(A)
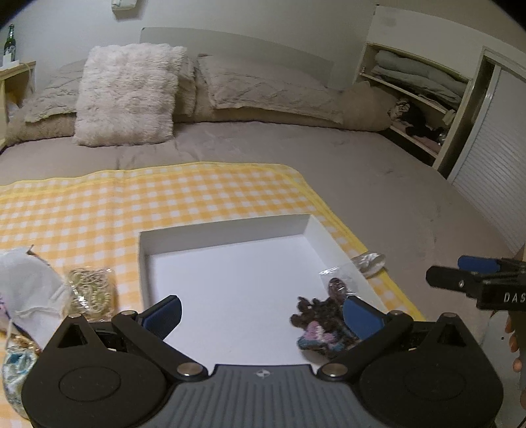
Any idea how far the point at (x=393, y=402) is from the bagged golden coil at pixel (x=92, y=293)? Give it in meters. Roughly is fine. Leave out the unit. 0.35
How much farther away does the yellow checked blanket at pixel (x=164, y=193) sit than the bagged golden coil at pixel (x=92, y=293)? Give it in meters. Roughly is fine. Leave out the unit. 0.24
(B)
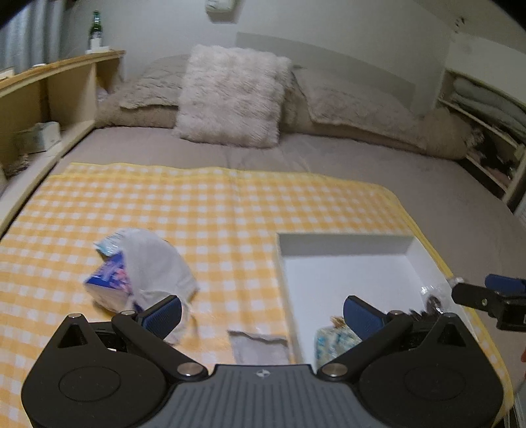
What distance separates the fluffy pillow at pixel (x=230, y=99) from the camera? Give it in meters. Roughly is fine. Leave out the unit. 0.69
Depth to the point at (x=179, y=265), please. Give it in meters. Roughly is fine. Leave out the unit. 0.34
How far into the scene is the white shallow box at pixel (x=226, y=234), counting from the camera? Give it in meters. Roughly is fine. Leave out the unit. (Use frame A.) 0.42
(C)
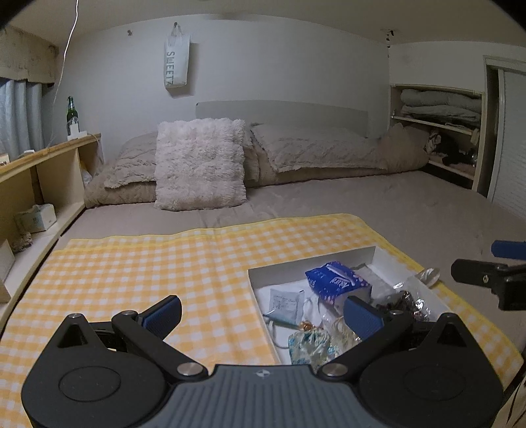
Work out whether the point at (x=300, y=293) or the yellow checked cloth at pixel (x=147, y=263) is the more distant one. yellow checked cloth at pixel (x=147, y=263)
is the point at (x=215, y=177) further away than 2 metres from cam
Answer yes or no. No
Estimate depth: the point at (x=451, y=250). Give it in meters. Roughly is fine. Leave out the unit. 0.60
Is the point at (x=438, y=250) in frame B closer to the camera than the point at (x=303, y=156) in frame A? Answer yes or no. Yes
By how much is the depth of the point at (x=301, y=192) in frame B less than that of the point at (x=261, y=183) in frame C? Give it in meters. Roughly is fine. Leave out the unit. 0.50
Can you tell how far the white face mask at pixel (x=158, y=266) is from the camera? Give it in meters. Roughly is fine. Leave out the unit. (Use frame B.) 0.30
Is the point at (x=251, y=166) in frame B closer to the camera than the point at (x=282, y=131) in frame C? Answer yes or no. Yes
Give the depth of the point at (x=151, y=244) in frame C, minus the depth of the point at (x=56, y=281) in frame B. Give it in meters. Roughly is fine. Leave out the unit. 0.37
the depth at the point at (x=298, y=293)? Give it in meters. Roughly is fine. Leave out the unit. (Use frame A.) 0.38
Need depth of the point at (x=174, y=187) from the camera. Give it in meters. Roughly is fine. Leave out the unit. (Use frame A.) 0.53
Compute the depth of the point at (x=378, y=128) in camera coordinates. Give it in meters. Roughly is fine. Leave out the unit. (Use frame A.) 1.28
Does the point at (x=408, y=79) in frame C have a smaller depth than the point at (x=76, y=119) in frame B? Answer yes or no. No
